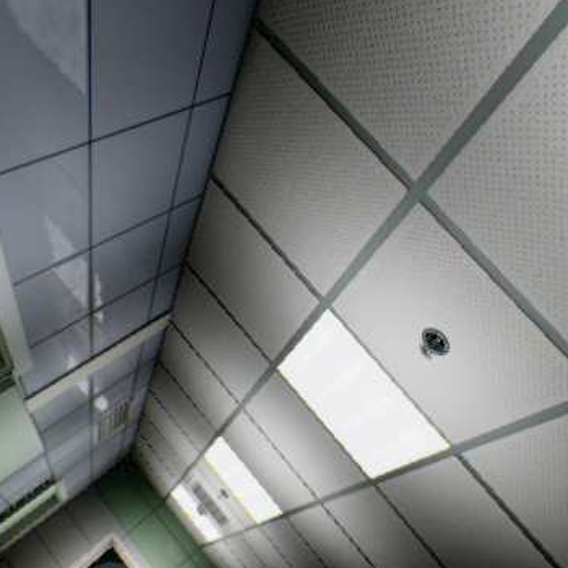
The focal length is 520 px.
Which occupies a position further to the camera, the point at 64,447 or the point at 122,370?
the point at 64,447

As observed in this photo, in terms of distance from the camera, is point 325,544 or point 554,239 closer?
point 554,239

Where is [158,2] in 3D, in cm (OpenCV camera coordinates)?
(-41, -95, 177)

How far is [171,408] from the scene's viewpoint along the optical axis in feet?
20.0

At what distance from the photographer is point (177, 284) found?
164 inches

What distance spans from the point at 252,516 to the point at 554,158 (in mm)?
5551

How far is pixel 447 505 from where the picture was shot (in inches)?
114

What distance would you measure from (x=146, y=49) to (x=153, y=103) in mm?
290

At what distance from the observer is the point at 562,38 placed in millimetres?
1299

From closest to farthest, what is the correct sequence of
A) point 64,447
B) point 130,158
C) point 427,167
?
point 427,167, point 130,158, point 64,447

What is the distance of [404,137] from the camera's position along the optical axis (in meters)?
1.85

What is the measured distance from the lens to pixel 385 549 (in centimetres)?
382

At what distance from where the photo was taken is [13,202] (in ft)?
7.03

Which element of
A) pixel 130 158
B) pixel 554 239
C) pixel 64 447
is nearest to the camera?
pixel 554 239

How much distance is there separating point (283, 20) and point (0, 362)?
2.55m

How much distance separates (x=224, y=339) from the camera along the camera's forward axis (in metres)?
4.01

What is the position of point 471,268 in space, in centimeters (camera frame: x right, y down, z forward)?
(73, -6, 192)

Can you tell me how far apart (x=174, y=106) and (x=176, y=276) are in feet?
6.17

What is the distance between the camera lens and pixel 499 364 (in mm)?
2065

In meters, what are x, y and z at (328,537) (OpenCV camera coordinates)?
(0.41, 2.20, 4.56)

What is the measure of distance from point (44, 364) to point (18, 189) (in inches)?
74.8

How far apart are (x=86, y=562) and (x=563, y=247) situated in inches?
374
